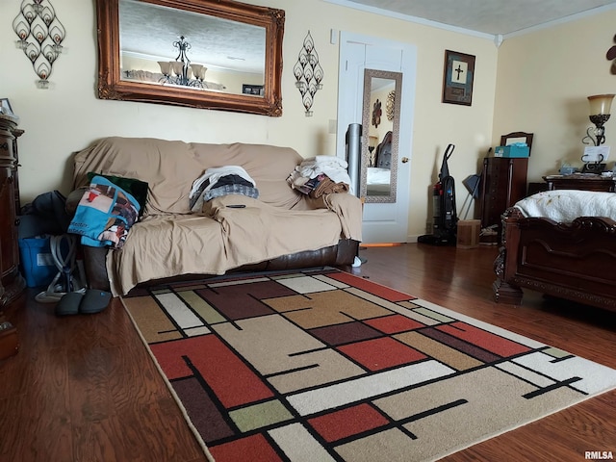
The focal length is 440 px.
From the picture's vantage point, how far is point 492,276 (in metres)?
3.31

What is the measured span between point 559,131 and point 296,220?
11.0 ft

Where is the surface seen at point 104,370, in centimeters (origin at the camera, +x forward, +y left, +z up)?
(160, 75, -51)

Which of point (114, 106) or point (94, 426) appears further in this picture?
point (114, 106)

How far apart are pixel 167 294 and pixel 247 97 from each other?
6.86ft

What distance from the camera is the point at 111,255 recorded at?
8.03ft

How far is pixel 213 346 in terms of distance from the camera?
1.82 meters

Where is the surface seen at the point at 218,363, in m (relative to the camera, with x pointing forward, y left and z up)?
(1.66, 0.34, -0.50)

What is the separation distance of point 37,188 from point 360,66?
3147 millimetres

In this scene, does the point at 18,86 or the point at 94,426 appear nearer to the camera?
the point at 94,426

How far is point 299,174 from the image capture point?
3.67 meters

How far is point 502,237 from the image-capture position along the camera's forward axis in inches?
103

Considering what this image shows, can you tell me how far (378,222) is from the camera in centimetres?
481

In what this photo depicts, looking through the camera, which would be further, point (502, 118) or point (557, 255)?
point (502, 118)

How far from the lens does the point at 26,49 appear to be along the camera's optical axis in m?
3.17

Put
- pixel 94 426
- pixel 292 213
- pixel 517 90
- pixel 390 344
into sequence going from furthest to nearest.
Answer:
pixel 517 90, pixel 292 213, pixel 390 344, pixel 94 426

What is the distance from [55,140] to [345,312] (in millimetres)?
2608

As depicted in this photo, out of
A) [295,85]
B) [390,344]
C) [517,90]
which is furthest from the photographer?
[517,90]

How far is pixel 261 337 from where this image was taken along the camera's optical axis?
1.93 m

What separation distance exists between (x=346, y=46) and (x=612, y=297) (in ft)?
10.9

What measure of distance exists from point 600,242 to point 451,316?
79 cm

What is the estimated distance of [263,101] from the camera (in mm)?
4008

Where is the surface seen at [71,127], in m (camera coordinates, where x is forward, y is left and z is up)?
(3.38, 1.82, 0.80)
